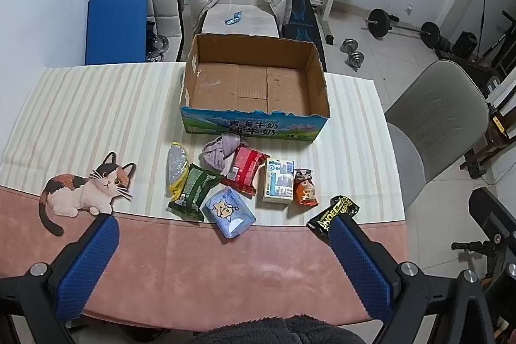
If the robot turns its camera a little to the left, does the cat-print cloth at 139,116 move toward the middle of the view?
yes
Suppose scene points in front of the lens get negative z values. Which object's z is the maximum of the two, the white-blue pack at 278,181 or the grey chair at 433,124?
the white-blue pack
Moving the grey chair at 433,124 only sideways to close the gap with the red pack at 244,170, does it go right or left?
left
